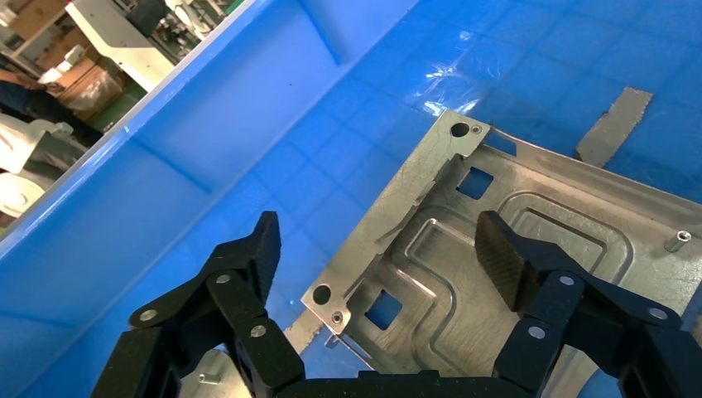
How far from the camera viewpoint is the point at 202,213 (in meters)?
0.299

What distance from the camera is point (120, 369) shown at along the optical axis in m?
0.081
